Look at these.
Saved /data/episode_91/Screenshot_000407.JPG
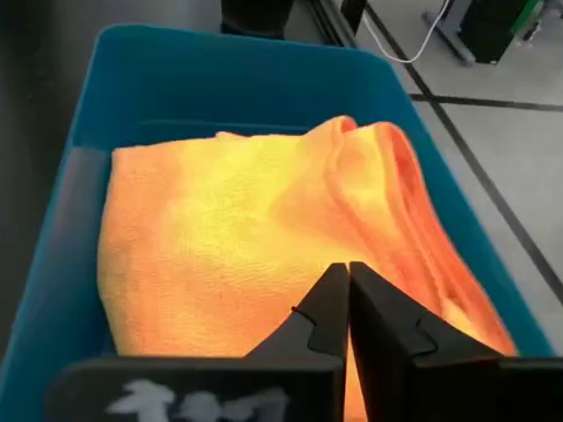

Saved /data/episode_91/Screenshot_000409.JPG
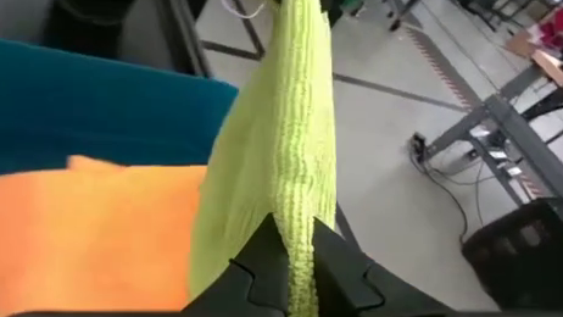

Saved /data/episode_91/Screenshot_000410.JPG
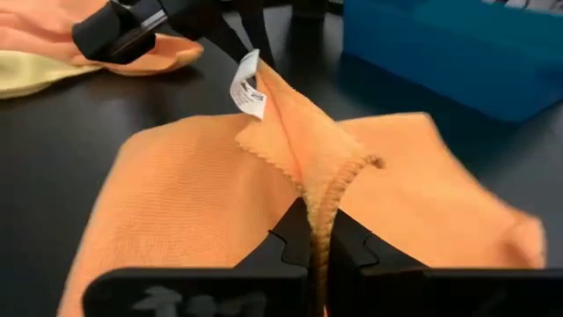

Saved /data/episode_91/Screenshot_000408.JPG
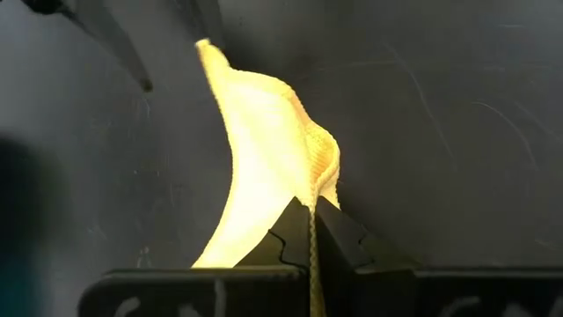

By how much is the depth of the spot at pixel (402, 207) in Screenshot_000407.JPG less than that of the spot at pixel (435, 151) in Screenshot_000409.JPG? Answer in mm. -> 2392mm
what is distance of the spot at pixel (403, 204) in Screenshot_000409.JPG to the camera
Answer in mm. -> 2122mm
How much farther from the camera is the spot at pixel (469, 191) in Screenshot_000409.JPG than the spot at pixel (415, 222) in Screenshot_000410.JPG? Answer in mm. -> 2468mm
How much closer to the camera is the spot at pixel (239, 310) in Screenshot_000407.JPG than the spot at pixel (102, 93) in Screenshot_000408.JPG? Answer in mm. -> 101mm
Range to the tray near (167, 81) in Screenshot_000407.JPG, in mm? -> 251mm
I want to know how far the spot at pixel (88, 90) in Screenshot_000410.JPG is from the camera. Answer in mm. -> 261mm
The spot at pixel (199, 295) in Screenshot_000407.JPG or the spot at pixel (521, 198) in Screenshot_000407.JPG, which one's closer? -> The spot at pixel (199, 295) in Screenshot_000407.JPG
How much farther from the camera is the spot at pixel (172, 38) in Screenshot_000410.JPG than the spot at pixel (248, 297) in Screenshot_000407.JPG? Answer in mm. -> 155mm
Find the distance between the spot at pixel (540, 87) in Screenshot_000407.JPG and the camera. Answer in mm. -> 2405mm
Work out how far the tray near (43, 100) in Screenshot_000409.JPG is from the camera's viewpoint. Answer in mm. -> 229mm
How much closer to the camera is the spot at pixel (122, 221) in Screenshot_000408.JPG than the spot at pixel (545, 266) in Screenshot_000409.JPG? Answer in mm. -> 1793mm
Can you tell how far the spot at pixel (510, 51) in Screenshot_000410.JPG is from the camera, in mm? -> 234mm
